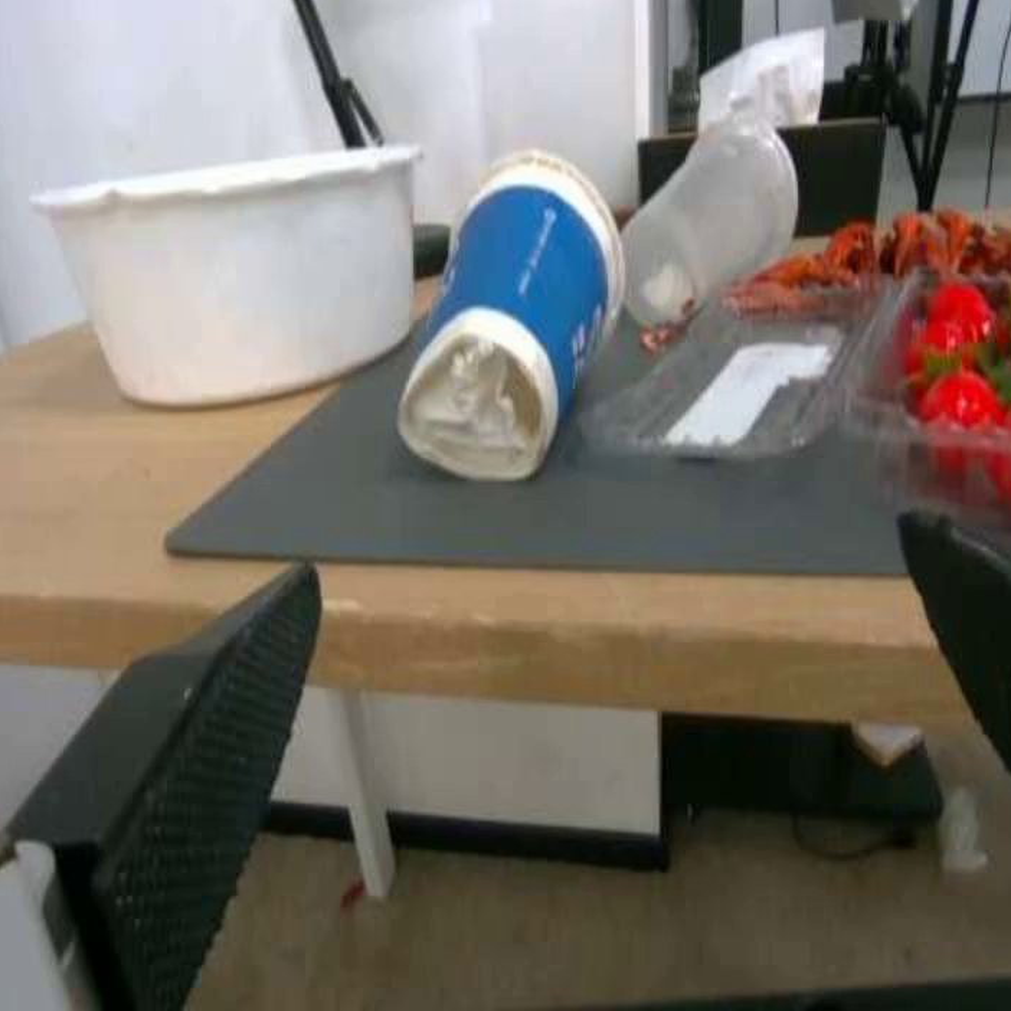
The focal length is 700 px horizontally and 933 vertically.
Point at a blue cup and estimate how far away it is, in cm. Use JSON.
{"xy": [511, 333], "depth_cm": 26.7}
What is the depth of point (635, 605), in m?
0.212
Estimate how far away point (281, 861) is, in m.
1.210
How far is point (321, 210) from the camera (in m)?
0.378
